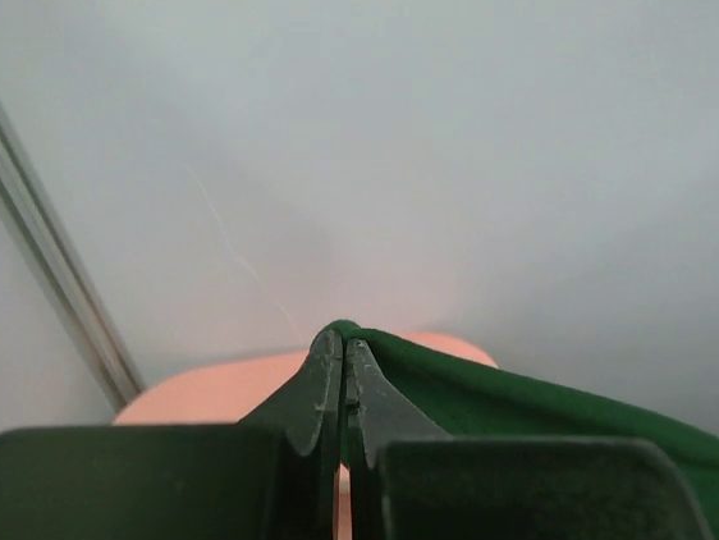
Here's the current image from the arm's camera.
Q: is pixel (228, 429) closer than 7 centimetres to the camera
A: yes
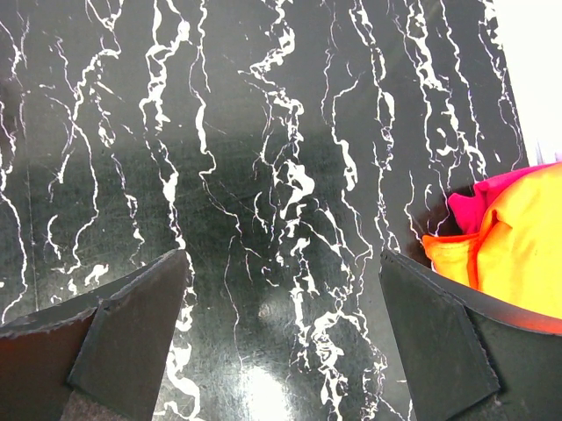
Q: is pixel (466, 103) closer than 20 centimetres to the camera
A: no
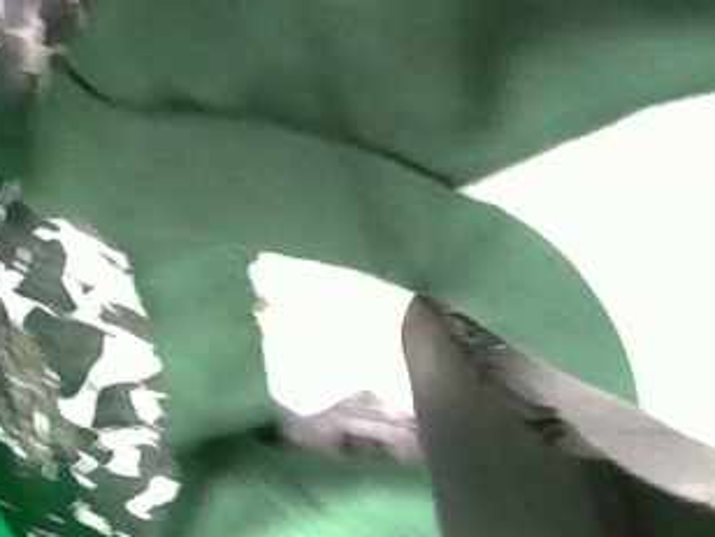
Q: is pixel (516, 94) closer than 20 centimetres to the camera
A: yes
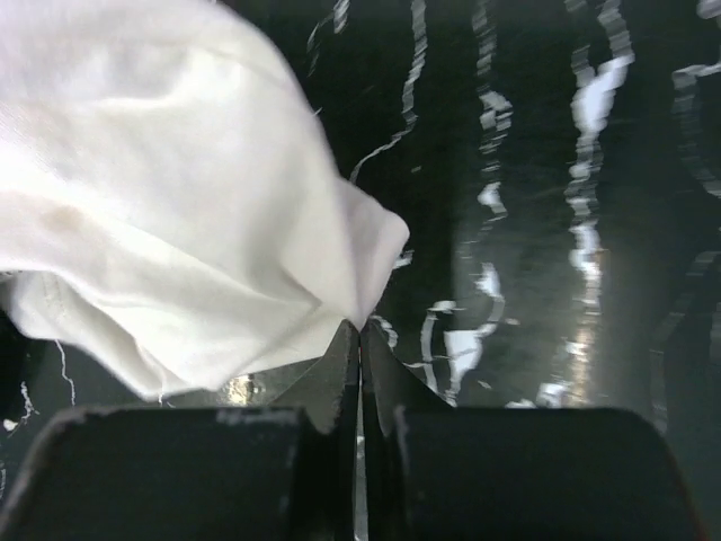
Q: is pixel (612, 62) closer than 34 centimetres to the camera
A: yes
